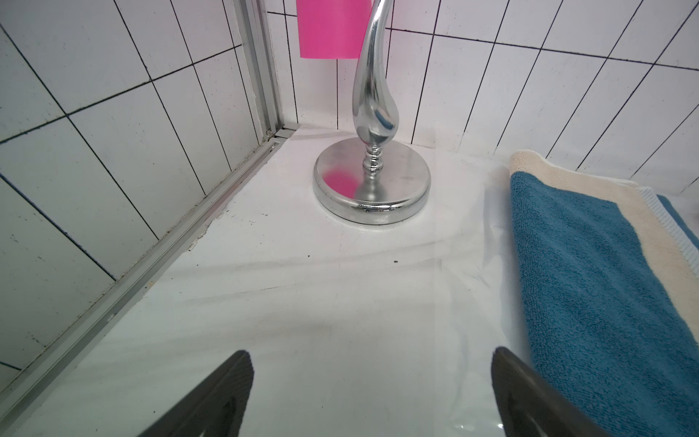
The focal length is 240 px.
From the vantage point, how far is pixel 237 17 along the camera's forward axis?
1.125ft

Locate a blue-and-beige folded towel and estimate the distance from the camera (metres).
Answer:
(590, 287), 0.208 metres

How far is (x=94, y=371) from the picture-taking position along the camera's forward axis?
0.514 feet

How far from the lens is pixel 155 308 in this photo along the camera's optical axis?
0.19m

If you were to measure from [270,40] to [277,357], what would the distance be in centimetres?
40.4

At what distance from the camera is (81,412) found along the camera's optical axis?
0.470 ft

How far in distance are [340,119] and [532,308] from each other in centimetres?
34.9

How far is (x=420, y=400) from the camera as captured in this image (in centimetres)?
15.9

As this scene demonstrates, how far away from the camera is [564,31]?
0.29 meters

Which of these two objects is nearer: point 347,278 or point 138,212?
point 347,278

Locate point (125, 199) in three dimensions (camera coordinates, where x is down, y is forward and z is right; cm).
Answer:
(-1.8, 24.9, -23.8)

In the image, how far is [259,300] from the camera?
19.6cm

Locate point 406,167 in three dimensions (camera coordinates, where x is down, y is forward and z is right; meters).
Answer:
(-0.061, 0.311, 0.062)

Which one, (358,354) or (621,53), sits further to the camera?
(621,53)

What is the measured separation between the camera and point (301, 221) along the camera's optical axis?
256 millimetres

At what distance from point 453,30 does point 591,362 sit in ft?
1.18

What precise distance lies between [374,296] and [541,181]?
0.879 ft

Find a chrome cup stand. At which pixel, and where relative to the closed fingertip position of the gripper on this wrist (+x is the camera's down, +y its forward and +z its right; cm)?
[372,181], offset (-9.0, 18.9, 1.7)
